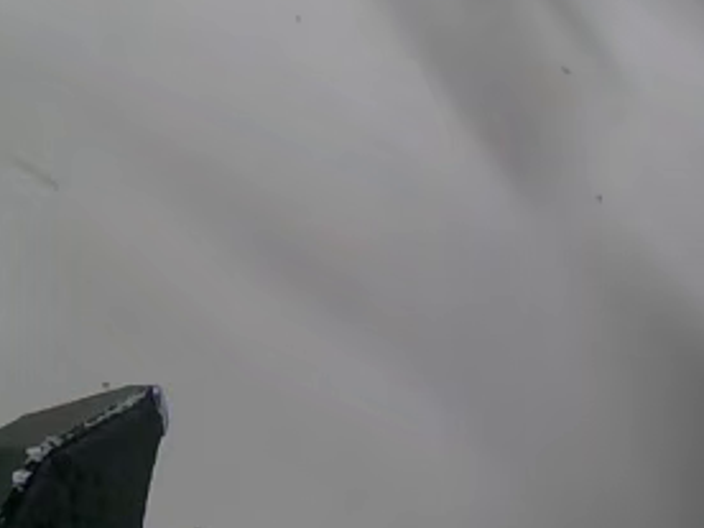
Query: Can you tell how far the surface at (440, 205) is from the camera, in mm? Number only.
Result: 176
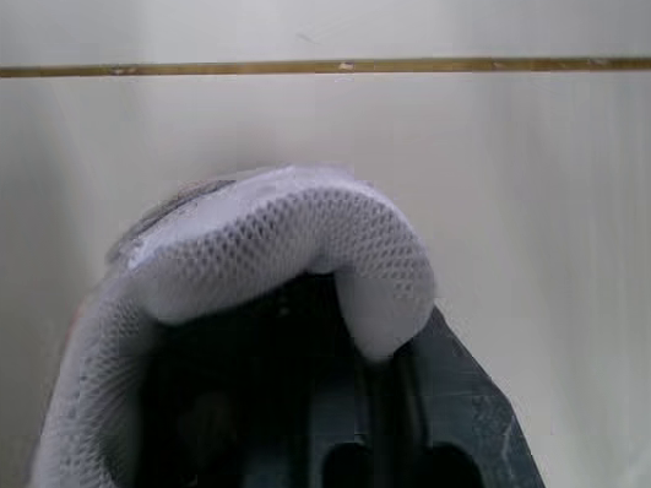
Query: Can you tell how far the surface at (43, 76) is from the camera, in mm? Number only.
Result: 96
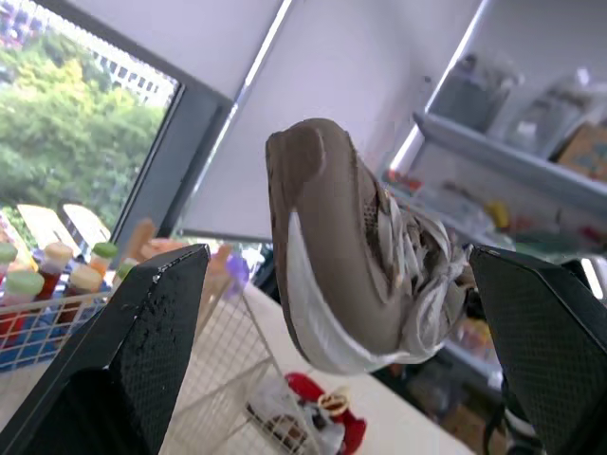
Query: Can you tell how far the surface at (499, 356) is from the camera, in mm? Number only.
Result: 92
